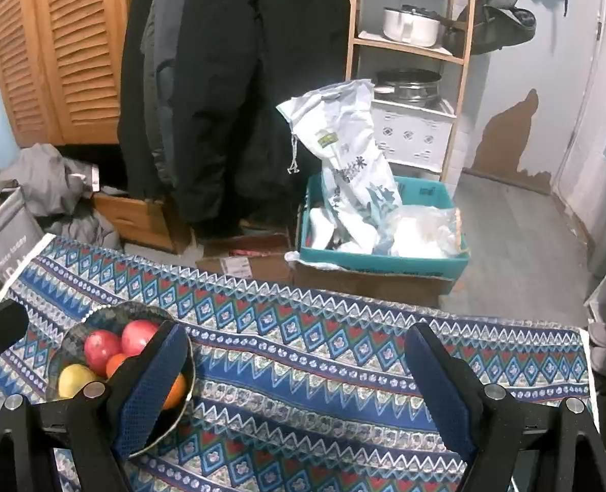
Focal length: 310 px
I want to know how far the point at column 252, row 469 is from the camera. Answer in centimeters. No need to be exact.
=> Somewhere near 29 cm.
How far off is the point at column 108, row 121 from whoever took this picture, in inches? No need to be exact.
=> Roughly 28 in.
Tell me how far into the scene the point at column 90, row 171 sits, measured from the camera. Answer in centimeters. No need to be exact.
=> It's 92 cm away.
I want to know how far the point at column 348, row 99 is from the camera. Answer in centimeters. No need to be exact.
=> It's roughly 60 cm from the lens.
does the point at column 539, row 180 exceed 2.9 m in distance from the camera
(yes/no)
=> No
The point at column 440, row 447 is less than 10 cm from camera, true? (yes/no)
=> No
